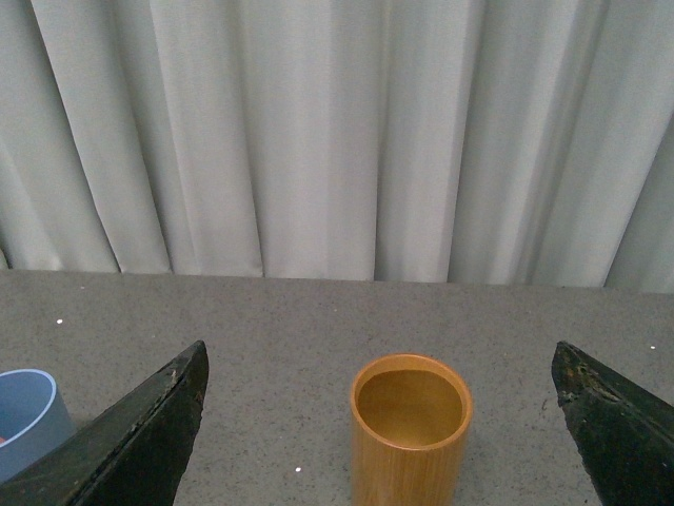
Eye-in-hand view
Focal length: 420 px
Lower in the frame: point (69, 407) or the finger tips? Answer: Point (69, 407).
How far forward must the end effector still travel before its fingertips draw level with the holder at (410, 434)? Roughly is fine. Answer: 0.15 metres.
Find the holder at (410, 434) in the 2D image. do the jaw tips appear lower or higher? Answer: Higher.
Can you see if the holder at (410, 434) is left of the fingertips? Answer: No.
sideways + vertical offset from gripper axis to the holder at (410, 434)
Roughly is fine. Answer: Right 0.05 metres, down 0.23 metres.
